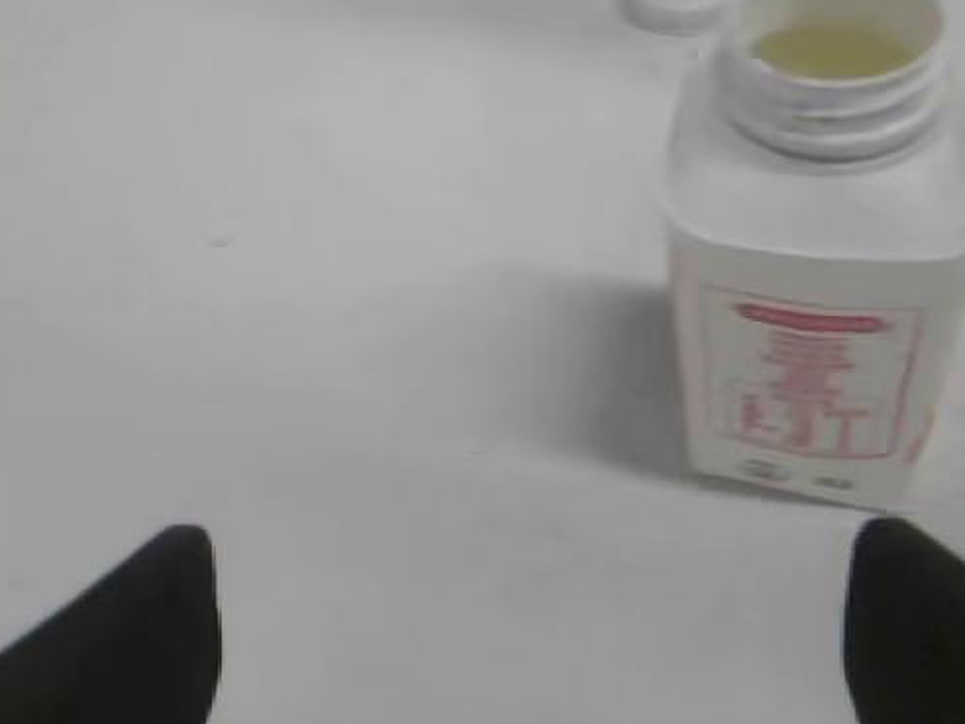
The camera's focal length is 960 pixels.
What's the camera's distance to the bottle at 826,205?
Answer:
7 inches
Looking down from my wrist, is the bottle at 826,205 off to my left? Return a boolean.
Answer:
false
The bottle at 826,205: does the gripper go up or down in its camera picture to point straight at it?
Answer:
up
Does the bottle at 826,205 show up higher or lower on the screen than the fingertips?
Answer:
higher
